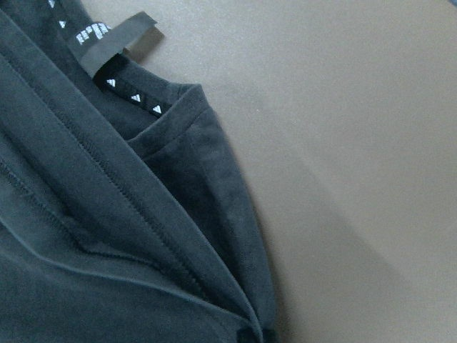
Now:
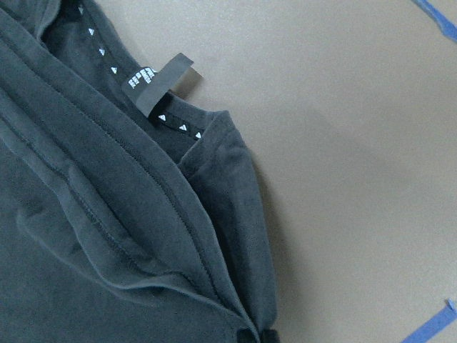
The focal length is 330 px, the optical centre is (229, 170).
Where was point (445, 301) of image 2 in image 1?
out of view
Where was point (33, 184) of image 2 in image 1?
out of view
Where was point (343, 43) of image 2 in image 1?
[364, 41]
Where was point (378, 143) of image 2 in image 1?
[412, 162]
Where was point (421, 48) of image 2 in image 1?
out of view
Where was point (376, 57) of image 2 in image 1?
[405, 58]
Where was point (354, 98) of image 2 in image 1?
[380, 107]
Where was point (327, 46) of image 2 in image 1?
[345, 45]
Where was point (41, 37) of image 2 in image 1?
out of view
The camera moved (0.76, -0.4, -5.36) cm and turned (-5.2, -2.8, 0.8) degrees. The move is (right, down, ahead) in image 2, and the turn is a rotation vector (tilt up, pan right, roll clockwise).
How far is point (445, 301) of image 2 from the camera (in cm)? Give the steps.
Match in image 1: out of view, so can't triangulate
Estimated depth ≈ 22.8 cm
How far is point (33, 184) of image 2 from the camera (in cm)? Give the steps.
Match in image 1: out of view, so can't triangulate
Estimated depth ≈ 25.2 cm
